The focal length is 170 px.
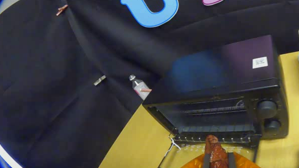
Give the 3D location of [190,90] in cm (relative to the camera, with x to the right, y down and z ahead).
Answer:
(8.3, 1.6, 32.4)

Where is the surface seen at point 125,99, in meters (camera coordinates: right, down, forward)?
(-0.191, 0.127, 1.237)

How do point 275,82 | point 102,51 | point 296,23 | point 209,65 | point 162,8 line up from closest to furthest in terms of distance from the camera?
point 275,82, point 209,65, point 296,23, point 162,8, point 102,51

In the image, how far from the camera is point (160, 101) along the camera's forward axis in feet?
1.211

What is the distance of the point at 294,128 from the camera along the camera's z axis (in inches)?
9.94

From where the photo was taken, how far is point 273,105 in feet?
0.648

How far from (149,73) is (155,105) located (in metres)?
0.724

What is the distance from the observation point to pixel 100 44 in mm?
1136

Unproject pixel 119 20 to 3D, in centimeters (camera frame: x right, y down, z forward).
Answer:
(-21.9, -43.8, 94.9)

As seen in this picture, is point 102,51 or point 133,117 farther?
point 102,51

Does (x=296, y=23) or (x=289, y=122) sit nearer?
(x=289, y=122)

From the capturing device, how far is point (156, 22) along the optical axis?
84.2cm

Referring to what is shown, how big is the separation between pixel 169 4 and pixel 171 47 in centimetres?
27.4

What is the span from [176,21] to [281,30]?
518mm

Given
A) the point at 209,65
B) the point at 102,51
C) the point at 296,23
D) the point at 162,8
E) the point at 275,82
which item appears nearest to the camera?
the point at 275,82

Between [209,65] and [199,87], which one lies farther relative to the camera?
[209,65]

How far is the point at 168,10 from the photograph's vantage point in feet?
2.519

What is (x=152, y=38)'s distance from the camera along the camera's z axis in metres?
0.923

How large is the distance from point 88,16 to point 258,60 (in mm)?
1103

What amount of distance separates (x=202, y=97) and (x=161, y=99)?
0.385 ft

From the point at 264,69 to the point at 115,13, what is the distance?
37.43 inches

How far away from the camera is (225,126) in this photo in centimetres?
37.7

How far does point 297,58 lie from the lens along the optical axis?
0.407 metres
